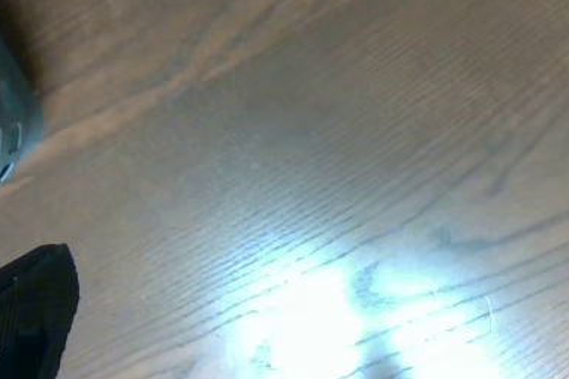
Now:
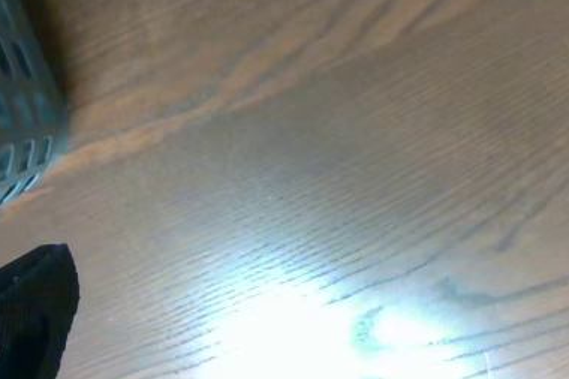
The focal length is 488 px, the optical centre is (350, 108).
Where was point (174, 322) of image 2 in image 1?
[173, 298]
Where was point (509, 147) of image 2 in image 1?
[493, 90]
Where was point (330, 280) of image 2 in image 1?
[324, 241]
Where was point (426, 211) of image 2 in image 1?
[414, 163]
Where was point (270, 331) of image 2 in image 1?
[270, 297]
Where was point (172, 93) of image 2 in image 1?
[143, 68]
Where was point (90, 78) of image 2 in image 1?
[56, 61]
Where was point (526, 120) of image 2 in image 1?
[508, 61]
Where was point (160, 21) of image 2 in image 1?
out of view
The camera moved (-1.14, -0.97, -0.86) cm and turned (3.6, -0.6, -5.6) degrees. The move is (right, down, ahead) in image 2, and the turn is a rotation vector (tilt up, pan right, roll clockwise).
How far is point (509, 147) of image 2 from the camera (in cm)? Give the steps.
In image 1: (493, 90)
Lens distortion: small
Corrected for the turn = (493, 90) rotated by (-3.6, 0.6, 5.6) degrees = (498, 135)
Parallax in y = 135 − 147 = -12 px
Pixels from centre = 135 − 108 = 27 px
Depth = (focal length × move down − pixels from centre × move ahead) ÷ parallax = (488 × (-0.97) − 27 × (-0.86)) ÷ (-12) = (-473.36 − (-23.22)) ÷ (-12) = -450.14 ÷ (-12) = 37.5 cm
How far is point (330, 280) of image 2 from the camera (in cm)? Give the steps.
In image 1: (324, 241)
Lens distortion: small
Corrected for the turn = (324, 241) rotated by (-3.6, 0.6, 5.6) degrees = (314, 271)
Parallax in x = 314 − 330 = -16 px
Pixels from centre = 314 − 350 = -36 px
Depth = (focal length × move right − pixels from centre × move ahead) ÷ parallax = (488 × (-1.14) − (-36) × (-0.86)) ÷ (-16) = (-556.32 − 30.96) ÷ (-16) = -587.28 ÷ (-16) = 36.7 cm
